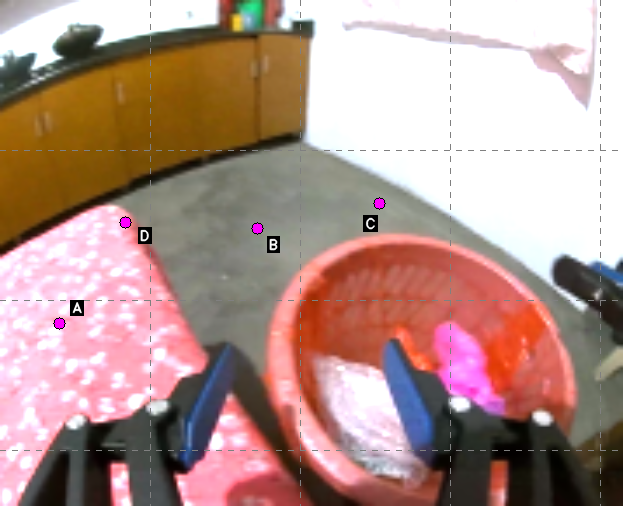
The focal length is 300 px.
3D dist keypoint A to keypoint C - 132.0 cm
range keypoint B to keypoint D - 84.9 cm
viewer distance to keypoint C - 136.0 cm
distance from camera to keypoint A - 19.1 cm
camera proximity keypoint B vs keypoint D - keypoint D
